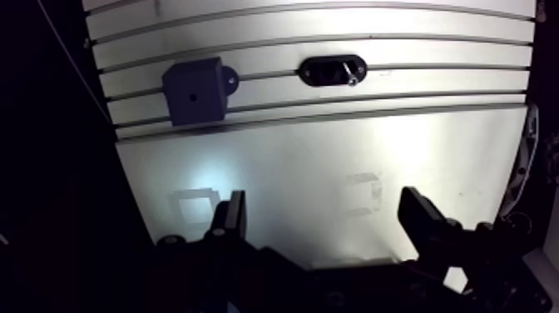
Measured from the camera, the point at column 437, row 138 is 51.7 cm away.
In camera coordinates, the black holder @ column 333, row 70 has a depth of 45.5 cm.
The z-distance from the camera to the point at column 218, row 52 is 45.3 cm.
